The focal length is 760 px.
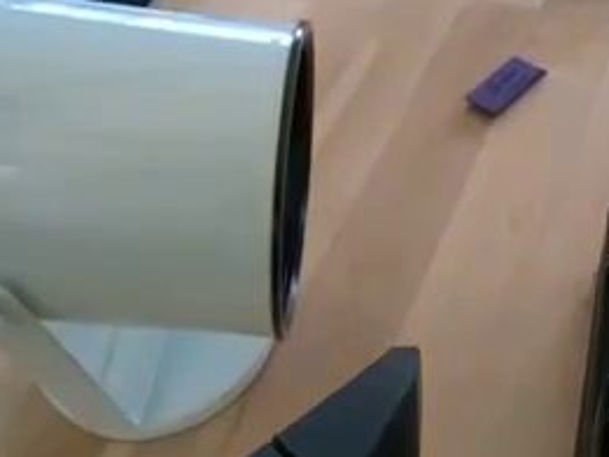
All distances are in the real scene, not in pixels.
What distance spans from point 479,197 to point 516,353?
0.290ft

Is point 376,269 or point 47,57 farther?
point 376,269

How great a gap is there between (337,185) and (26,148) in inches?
7.37

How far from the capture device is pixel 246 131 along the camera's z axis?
0.710 feet

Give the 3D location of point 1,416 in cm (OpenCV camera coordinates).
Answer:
(-12.4, 7.9, 33.9)

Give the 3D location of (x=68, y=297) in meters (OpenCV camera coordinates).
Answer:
(-0.067, 0.020, 0.237)

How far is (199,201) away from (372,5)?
0.964ft

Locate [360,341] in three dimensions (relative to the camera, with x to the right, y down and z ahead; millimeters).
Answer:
(25, 49, 327)

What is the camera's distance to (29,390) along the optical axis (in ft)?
1.13

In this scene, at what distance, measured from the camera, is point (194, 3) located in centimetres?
50.1

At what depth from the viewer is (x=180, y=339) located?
0.33m

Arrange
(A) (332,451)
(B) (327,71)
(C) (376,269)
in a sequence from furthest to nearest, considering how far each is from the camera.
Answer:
1. (B) (327,71)
2. (C) (376,269)
3. (A) (332,451)

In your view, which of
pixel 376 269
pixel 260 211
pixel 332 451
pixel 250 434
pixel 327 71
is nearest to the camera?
pixel 332 451

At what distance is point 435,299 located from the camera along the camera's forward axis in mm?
333

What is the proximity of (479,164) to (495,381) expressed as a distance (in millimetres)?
122

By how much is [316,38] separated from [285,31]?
9.04 inches

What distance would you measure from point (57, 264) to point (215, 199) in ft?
0.17

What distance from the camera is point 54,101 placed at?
22.3cm

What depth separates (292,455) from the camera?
0.07 metres

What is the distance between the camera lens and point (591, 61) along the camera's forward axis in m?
0.41

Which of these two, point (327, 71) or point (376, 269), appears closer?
point (376, 269)

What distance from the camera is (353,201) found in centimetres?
37.7

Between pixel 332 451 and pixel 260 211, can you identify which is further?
pixel 260 211
